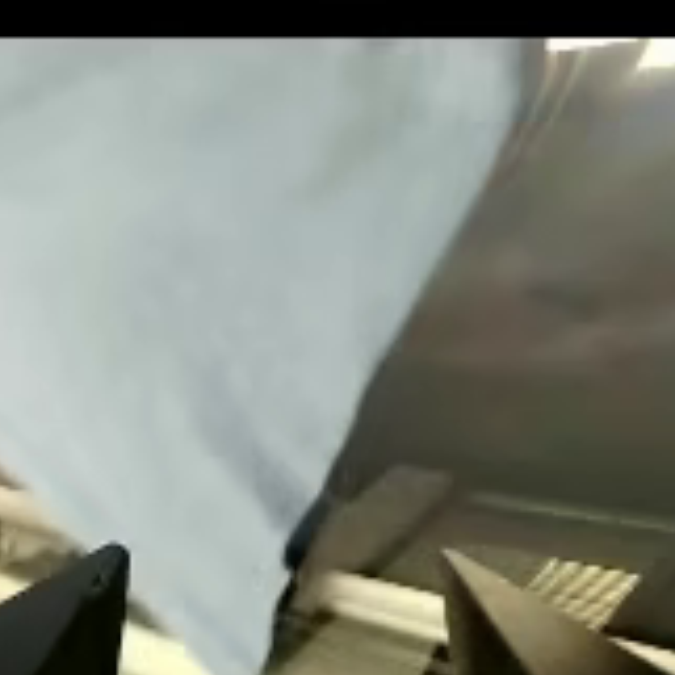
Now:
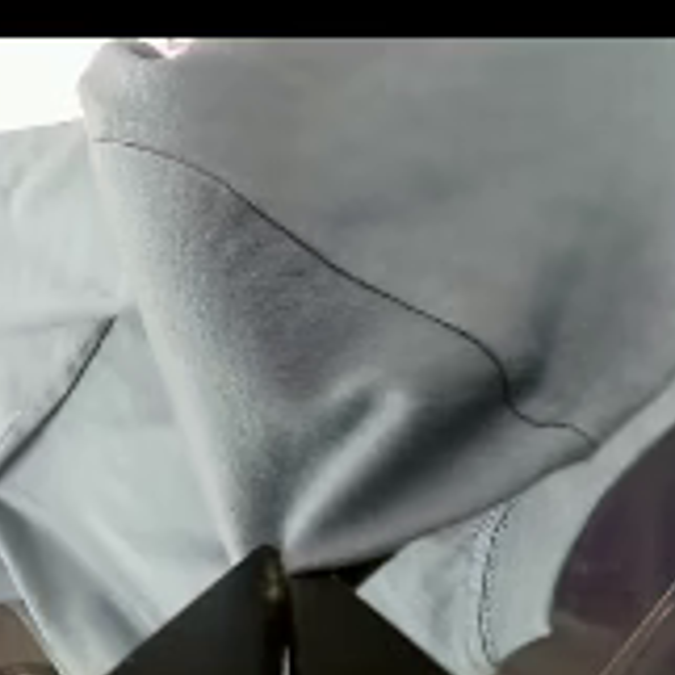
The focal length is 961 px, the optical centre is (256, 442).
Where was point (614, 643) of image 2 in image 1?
out of view
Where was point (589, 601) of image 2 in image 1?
out of view
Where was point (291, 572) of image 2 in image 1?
on the gripper
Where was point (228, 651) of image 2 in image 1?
on the gripper
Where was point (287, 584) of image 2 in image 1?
on the gripper
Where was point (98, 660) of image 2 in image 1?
out of view
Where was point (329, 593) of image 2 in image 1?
on the gripper
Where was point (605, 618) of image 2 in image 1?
out of view
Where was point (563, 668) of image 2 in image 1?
out of view
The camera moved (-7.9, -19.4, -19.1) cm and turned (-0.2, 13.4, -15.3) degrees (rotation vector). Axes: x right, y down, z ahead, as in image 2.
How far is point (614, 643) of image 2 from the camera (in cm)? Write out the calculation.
Match in image 1: out of view, so can't triangulate
Estimated depth ≈ 28.9 cm
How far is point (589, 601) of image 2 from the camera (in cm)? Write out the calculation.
Match in image 1: out of view, so can't triangulate
Estimated depth ≈ 28.9 cm
